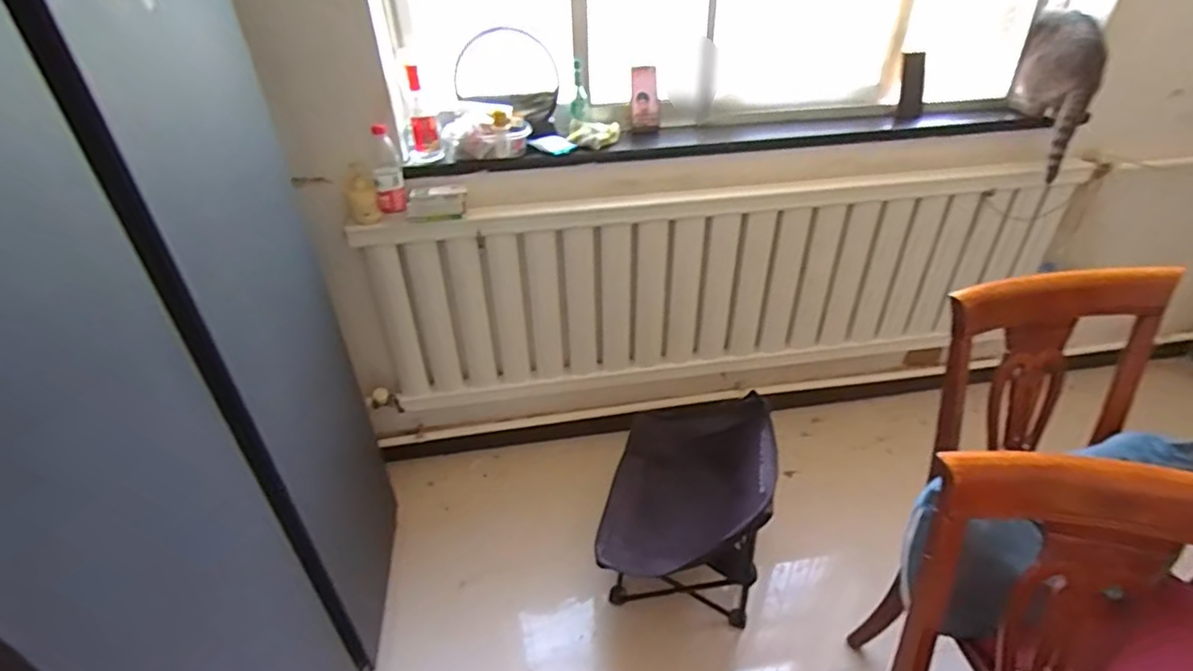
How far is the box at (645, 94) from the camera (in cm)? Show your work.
Edge pixels: (645, 65), (644, 130)
Actual size ≈ 16.1 cm
Apparent size = √((645 − 644)² + (130 − 65)²) = 65 px
Focal length ≈ 600 px
Distance from the camera = focal length × actual size / apparent size = 600 × 16.1 / 65 = 148.6 cm
